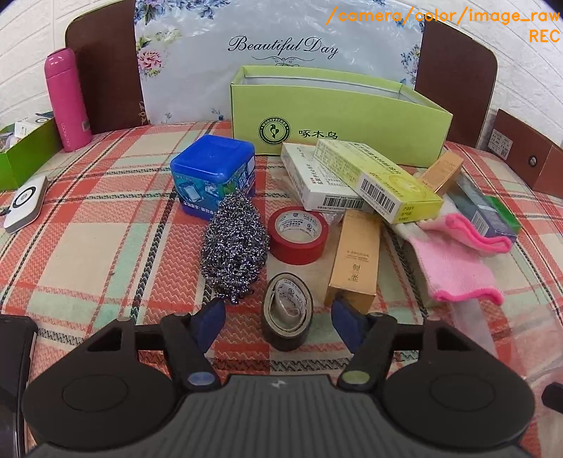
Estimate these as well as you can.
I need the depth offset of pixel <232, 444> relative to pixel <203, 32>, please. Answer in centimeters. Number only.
-26
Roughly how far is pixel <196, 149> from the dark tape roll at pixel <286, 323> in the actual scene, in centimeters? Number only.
15
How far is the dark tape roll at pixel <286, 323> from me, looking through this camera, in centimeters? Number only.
14
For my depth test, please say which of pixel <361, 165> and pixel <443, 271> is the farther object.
pixel <361, 165>
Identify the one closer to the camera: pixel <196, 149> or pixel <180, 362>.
pixel <180, 362>
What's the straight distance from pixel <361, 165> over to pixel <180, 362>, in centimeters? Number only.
20
